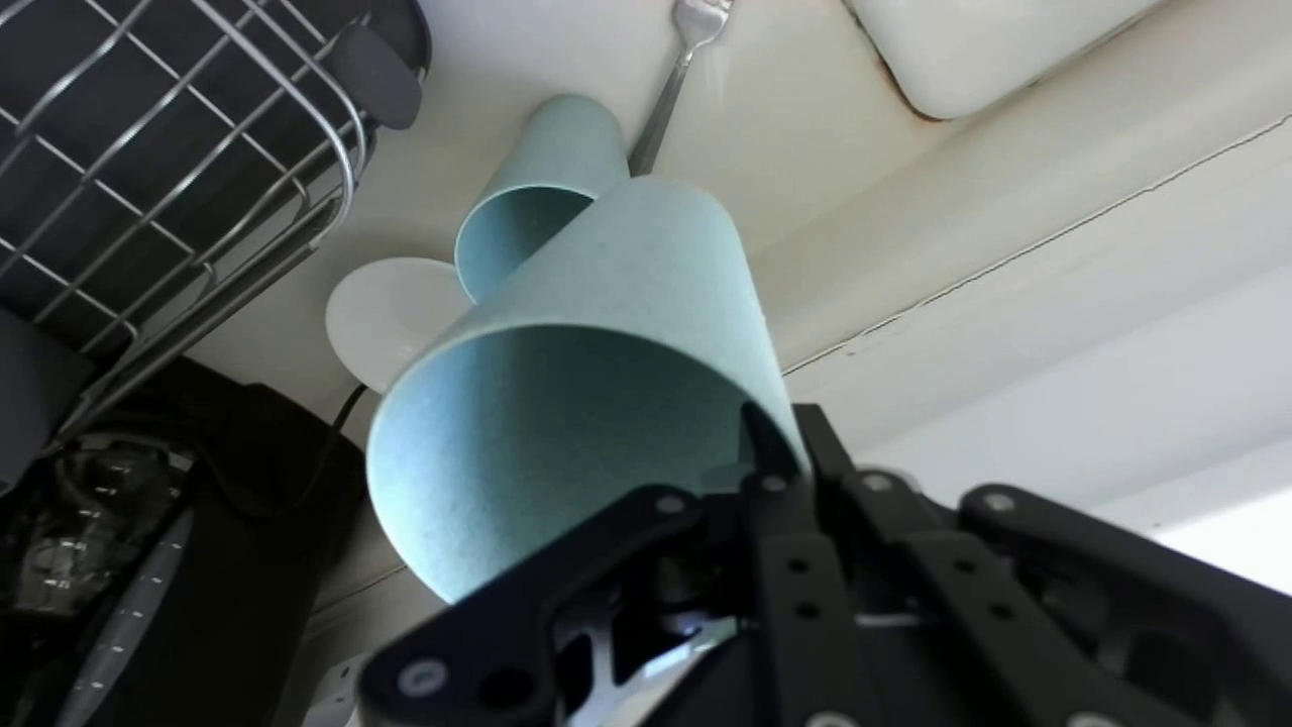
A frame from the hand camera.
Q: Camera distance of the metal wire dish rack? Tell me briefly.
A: About 400 millimetres.
